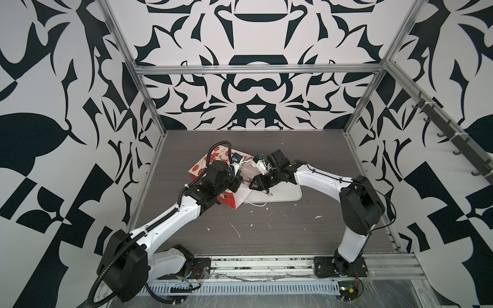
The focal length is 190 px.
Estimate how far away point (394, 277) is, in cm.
73.3
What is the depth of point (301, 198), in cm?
93.1
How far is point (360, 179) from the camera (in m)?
0.517
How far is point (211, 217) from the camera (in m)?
0.889
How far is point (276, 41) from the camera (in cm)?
87.4
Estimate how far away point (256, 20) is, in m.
0.812
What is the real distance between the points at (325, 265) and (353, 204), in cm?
41.6
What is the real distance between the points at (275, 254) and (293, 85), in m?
0.822
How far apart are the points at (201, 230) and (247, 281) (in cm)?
27.5
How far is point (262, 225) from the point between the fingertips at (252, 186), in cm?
17.9
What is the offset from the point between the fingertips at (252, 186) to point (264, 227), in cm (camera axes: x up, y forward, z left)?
-17.7, -1.8, -5.4
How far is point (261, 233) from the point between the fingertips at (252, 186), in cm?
20.5
